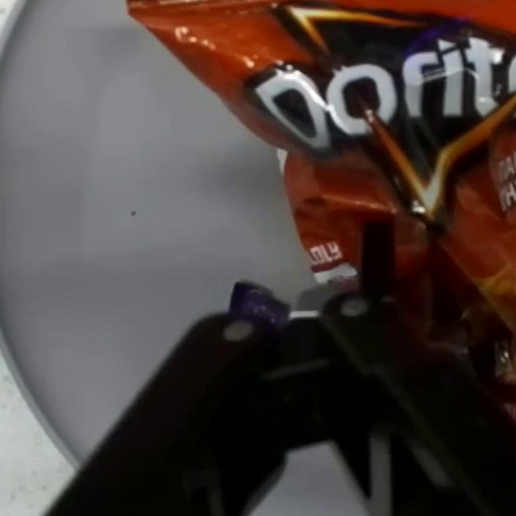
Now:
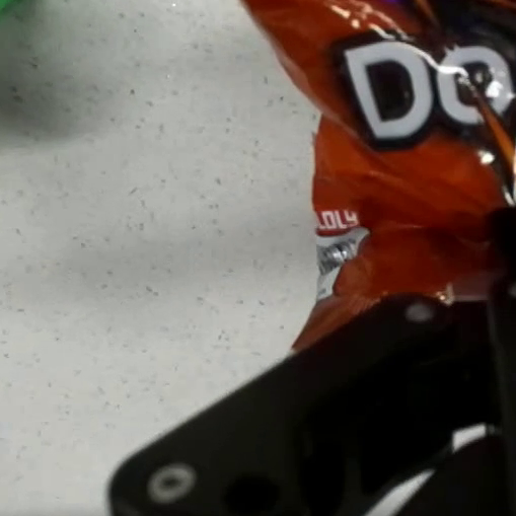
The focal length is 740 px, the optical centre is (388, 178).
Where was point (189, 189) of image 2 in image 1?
out of view
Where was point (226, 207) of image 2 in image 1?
out of view
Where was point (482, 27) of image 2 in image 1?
moved
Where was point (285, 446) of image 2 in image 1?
on the gripper
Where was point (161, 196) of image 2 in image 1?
out of view
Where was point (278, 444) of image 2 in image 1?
on the gripper
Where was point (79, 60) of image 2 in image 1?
out of view
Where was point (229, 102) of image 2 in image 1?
out of view
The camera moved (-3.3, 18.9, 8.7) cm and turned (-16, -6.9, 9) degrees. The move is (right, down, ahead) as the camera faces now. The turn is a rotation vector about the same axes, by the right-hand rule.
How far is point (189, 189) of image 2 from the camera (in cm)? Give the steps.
In image 1: out of view, so can't triangulate
Depth ≈ 32.3 cm
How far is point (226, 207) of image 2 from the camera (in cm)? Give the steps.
In image 1: out of view, so can't triangulate
Depth ≈ 32.5 cm
